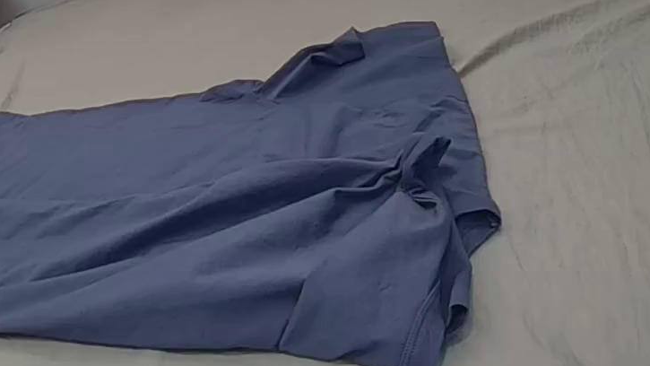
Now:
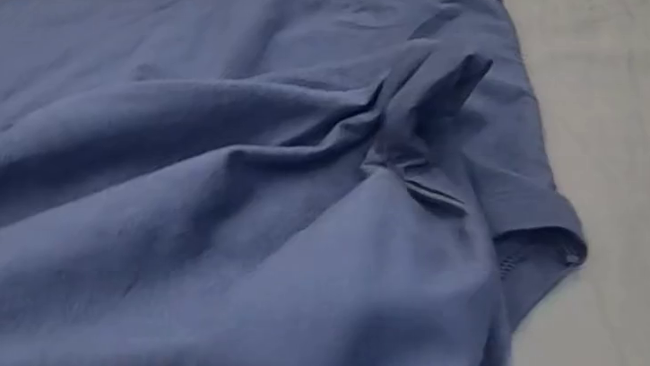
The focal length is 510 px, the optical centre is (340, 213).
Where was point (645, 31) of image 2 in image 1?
[557, 108]
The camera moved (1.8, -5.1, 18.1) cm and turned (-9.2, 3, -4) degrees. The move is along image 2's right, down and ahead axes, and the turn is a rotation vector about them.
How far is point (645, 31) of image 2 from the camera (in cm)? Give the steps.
Match in image 1: (557, 108)
Lens distortion: too large to triangulate
Estimated depth ≈ 22.7 cm
